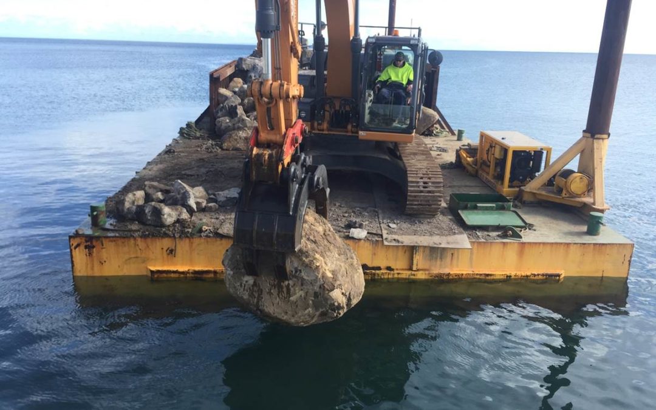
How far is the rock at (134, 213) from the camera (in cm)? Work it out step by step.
Opposite edges: (124, 210), (142, 210)
True span ≈ 33.0 cm
Span in pixels = 142 - 124 = 18 px
Focal length ≈ 510 px
Distance = focal length * true span / span in pixels = 510 * 33.0 / 18 = 935.0 cm
